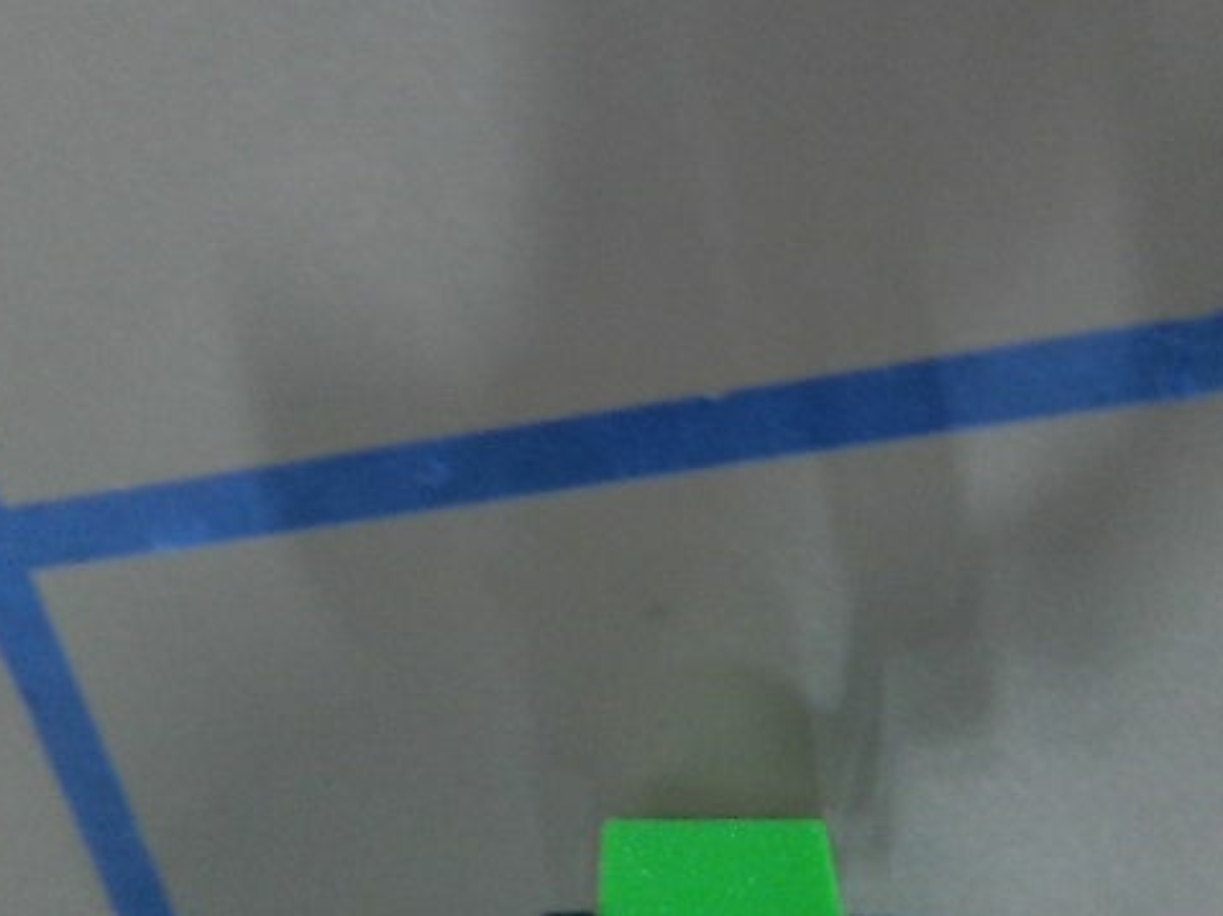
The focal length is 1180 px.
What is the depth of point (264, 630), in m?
0.172
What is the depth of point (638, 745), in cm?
17.2
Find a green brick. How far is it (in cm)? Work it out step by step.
Position in the image: (720, 884)
Opposite edges: (599, 889), (837, 889)
Size in pixels = 837 - 599 = 238 px
Actual size ≈ 3.1 cm
Depth = focal length × actual size / size in pixels = 1180 × 3.1 / 238 = 15.4 cm
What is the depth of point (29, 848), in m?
0.190
